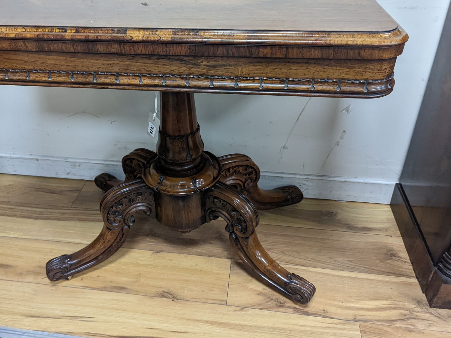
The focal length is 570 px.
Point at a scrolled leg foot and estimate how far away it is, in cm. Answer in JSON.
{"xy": [251, 243], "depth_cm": 129.5}
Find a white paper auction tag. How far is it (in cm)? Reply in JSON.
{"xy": [153, 120], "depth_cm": 123.9}
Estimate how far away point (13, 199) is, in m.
1.630
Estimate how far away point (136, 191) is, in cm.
129.6
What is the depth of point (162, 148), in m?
1.252
